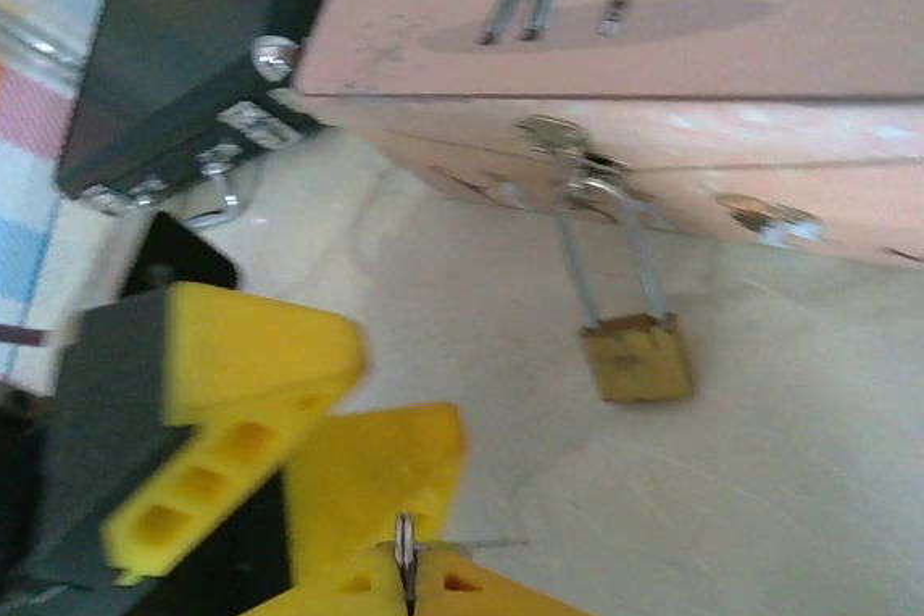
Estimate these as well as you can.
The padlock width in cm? About 2.8 cm.
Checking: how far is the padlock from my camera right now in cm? About 19.1 cm from the camera.
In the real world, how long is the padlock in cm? Approximately 7.1 cm.
